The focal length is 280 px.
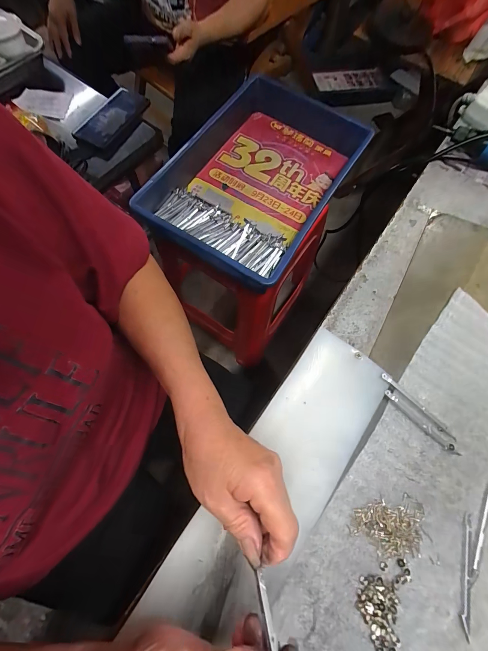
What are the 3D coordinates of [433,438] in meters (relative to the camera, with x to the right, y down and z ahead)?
(0.193, 0.116, 0.290)

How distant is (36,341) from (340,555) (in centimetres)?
30.6

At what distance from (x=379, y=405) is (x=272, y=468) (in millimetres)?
154

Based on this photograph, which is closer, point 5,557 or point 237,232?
point 5,557

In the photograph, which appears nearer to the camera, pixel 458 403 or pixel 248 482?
pixel 248 482

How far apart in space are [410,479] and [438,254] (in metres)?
0.27

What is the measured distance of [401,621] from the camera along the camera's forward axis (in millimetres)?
244

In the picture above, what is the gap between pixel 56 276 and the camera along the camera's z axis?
0.640ft

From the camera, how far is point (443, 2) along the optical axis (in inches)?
21.32

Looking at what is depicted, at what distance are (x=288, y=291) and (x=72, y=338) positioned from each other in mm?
849

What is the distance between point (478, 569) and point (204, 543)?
0.806 feet

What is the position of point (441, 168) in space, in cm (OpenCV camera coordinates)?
(27.6, -22.0, 39.8)

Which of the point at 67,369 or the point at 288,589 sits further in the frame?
the point at 288,589

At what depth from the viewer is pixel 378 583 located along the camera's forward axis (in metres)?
0.25

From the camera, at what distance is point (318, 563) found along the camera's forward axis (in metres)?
0.25

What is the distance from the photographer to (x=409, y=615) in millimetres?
245

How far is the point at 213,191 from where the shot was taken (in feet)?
1.86

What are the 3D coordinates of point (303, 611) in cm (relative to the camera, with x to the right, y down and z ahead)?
(5.1, 24.4, 24.2)

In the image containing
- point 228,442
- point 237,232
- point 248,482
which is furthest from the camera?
point 237,232

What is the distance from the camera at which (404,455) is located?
0.939ft

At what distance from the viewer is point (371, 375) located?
0.30 m

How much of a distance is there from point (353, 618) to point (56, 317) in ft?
1.13

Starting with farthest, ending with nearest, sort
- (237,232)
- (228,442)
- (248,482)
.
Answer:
1. (237,232)
2. (228,442)
3. (248,482)
